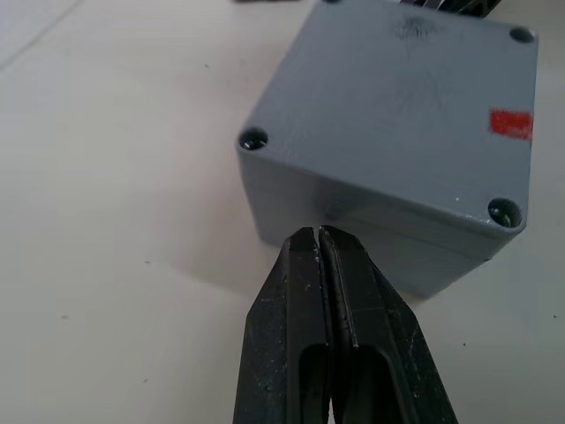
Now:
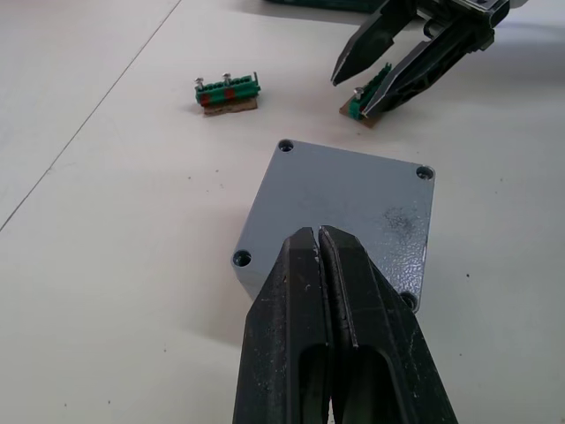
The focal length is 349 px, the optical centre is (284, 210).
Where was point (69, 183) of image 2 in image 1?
[68, 65]
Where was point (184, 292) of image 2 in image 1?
[188, 193]
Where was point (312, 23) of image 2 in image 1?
out of view
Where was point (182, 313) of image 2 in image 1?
[182, 217]
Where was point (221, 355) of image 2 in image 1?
[226, 273]
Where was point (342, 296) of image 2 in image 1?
on the gripper
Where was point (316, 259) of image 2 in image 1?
on the gripper
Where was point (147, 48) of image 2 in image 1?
out of view
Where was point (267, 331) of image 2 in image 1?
on the gripper
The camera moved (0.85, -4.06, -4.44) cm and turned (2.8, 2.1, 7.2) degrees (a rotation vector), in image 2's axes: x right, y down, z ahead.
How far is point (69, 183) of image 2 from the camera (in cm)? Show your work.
Match in image 1: (68, 65)
Lens distortion: small
Corrected for the turn = (68, 65) rotated by (-2.8, -2.1, -7.2) degrees = (38, 110)
Disparity in y = 110 − 183 = -73 px
Pixels from centre = 110 − 210 = -100 px
Depth = (focal length × move down − pixels from centre × move ahead) ÷ disparity = (349 × (-4.06) − (-100) × (-4.44)) ÷ (-73) = (-1416.94 − 444) ÷ (-73) = -1860.94 ÷ (-73) = 25.5 cm
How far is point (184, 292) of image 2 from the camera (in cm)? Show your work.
Match in image 1: (188, 193)
Lens distortion: small
Corrected for the turn = (188, 193) rotated by (-2.8, -2.1, -7.2) degrees = (174, 223)
Disparity in y = 223 − 292 = -69 px
Pixels from centre = 223 − 210 = 13 px
Depth = (focal length × move down − pixels from centre × move ahead) ÷ disparity = (349 × (-4.06) − 13 × (-4.44)) ÷ (-69) = (-1416.94 − (-57.72)) ÷ (-69) = -1359.22 ÷ (-69) = 19.7 cm
